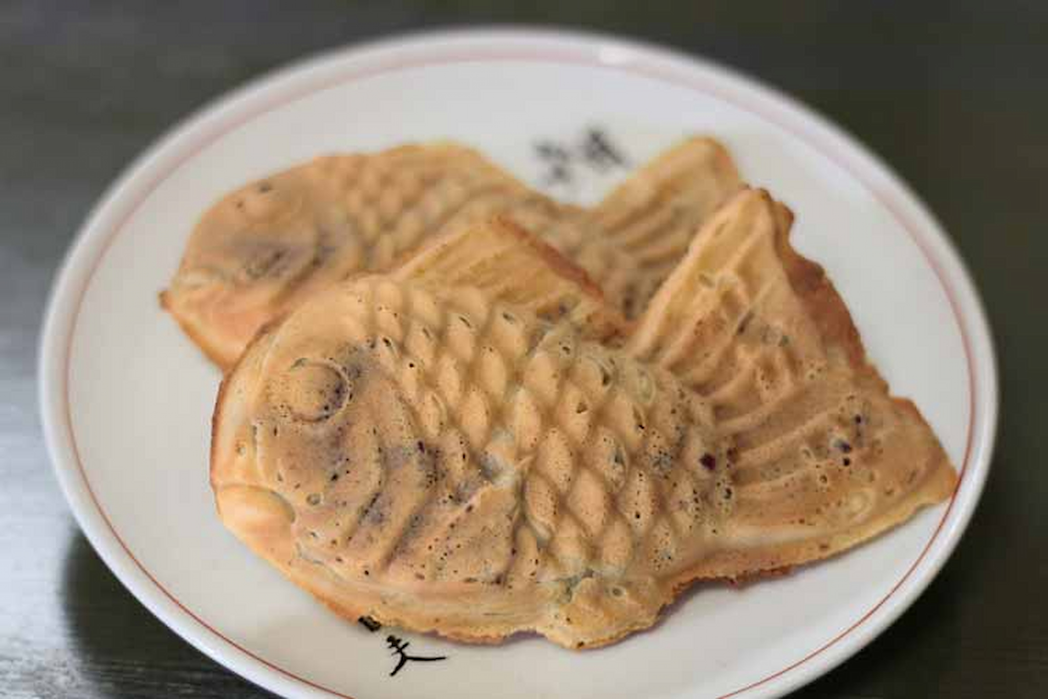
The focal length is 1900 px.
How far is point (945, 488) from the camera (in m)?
0.36
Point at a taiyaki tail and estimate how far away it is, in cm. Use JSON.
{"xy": [788, 394], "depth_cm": 36.6}
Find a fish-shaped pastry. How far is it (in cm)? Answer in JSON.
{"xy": [562, 436], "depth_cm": 34.2}
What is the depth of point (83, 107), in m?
0.49
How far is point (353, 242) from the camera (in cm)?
38.6
